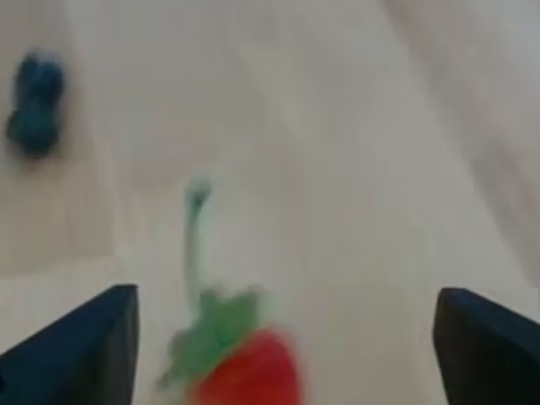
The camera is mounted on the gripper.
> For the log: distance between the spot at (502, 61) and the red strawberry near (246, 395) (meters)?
0.127
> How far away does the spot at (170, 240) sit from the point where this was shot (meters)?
0.165
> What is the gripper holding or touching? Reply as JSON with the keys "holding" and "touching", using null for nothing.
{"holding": null, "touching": null}
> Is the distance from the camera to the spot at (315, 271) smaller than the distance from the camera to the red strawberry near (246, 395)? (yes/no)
no
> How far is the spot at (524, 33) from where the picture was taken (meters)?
0.206
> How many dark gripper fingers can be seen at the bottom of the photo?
Two dark gripper fingers can be seen.
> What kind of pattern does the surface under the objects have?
It has a pale, wood-like look with faint bands of slightly different shades.
